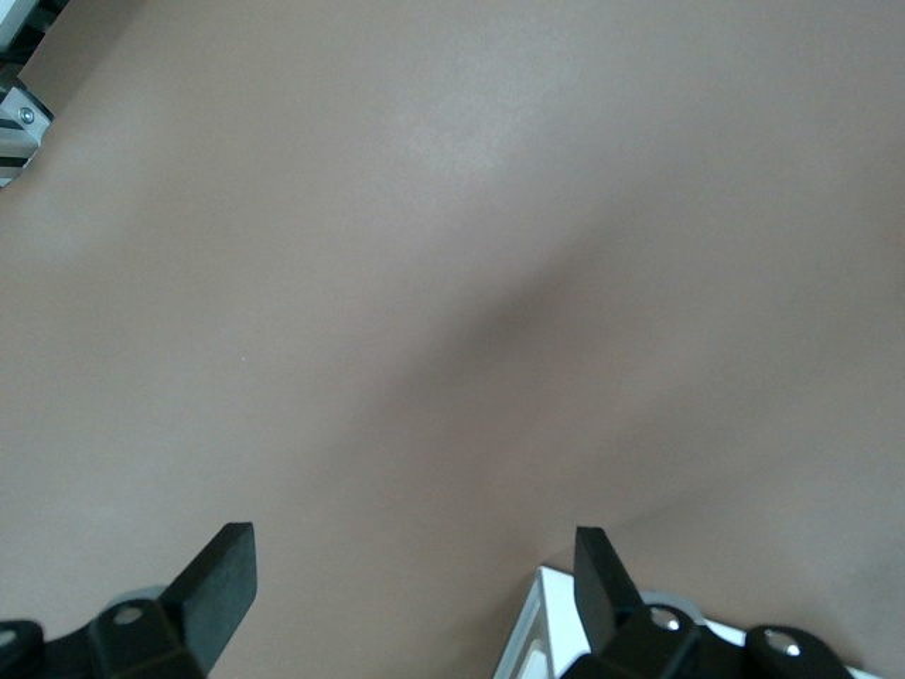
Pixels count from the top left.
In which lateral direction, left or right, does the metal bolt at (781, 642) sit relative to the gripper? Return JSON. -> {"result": "right"}
